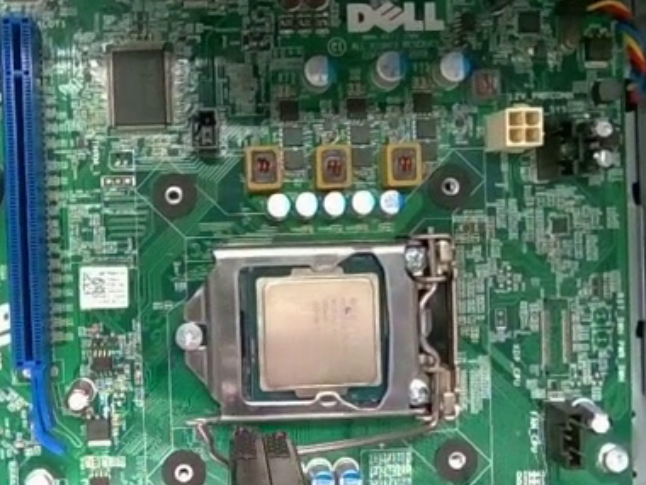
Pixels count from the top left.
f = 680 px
measured depth of the spot at (237, 402): 18 centimetres
depth reading for the cpu at (320, 334): 18 centimetres
measured depth of the green motherboard at (490, 390): 19 centimetres
farther item, the spot at (640, 227) vs the spot at (7, 82): the spot at (640, 227)
measured depth of the spot at (444, 194): 19 centimetres
the spot at (539, 19) depth from viewpoint: 19 centimetres
the spot at (203, 358) range from camera: 18 centimetres
sensor-to-spot at (447, 266) distance: 19 centimetres
